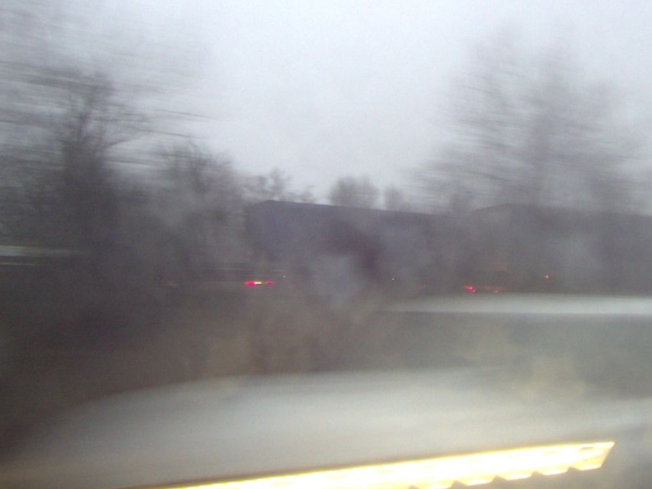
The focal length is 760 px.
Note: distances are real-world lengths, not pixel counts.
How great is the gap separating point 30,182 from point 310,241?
16.6 ft

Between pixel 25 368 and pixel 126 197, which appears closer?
pixel 25 368

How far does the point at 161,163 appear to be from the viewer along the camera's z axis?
530 inches

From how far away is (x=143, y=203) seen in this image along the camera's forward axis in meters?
13.2

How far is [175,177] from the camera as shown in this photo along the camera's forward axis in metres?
13.4

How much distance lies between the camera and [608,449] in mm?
3634

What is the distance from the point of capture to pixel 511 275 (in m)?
12.7

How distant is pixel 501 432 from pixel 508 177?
11.9 meters

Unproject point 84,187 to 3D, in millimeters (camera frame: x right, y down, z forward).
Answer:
(-3680, -820, 11817)

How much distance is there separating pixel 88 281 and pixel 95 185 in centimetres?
170

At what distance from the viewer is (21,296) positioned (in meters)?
11.1

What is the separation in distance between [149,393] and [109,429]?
627 millimetres

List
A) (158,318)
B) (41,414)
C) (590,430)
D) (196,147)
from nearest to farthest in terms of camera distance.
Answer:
(590,430), (41,414), (158,318), (196,147)

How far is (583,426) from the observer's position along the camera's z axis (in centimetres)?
374

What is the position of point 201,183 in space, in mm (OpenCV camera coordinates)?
(-2190, -1013, 13616)

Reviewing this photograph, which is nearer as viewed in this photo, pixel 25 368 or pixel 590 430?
pixel 590 430

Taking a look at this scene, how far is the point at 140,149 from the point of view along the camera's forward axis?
1350cm

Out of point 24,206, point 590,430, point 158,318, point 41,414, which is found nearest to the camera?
point 590,430

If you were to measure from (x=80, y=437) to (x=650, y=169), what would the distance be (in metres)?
16.2

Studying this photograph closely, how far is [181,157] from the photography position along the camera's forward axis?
1354cm

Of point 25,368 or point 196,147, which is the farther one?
point 196,147

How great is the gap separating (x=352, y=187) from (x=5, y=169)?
9199 millimetres

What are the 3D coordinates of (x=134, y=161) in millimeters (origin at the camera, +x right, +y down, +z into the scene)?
(-3312, -1360, 13460)
